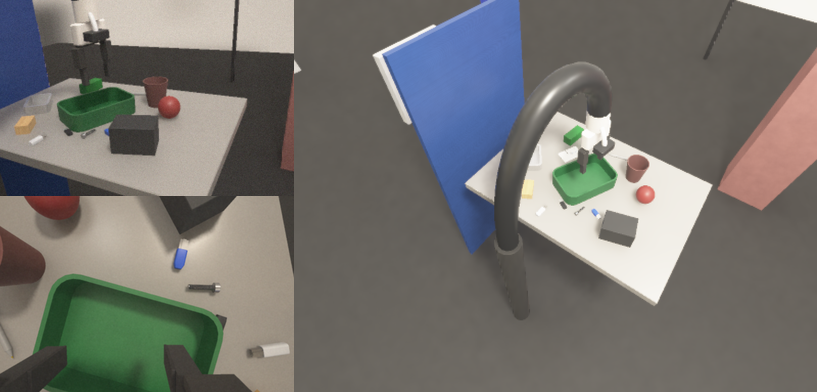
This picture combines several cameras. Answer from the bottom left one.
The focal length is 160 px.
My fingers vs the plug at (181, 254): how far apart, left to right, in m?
0.074m right.
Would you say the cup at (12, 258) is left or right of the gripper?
Left.
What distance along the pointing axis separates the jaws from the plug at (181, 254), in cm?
10.7cm.
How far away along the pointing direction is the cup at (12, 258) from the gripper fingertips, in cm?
5.2cm.
